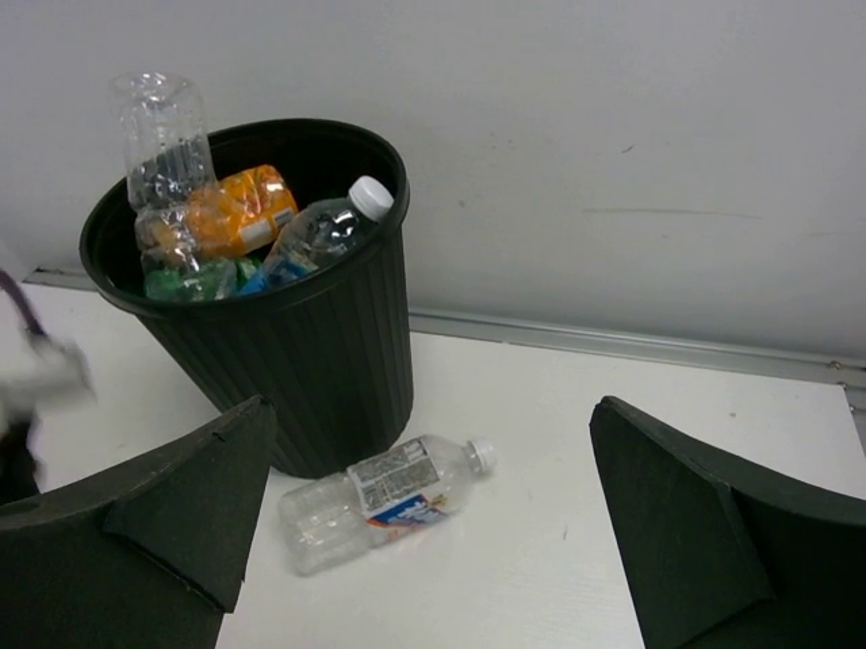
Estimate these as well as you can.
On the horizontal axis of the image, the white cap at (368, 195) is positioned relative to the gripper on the left.
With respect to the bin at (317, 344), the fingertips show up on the right side of the frame.
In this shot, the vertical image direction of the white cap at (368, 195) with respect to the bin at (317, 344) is up.
